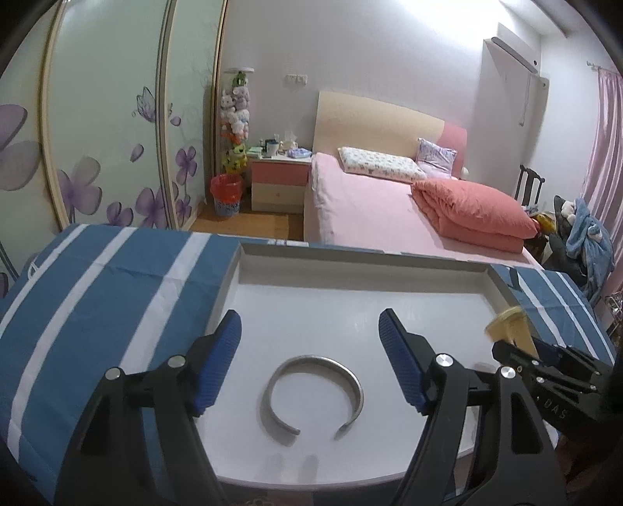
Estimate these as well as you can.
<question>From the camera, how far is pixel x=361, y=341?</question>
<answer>About 7.7 in</answer>
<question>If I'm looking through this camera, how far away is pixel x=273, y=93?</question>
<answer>About 65.2 in</answer>
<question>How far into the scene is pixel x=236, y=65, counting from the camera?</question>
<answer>About 57.9 in</answer>
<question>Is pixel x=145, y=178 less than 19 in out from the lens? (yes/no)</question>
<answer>No</answer>
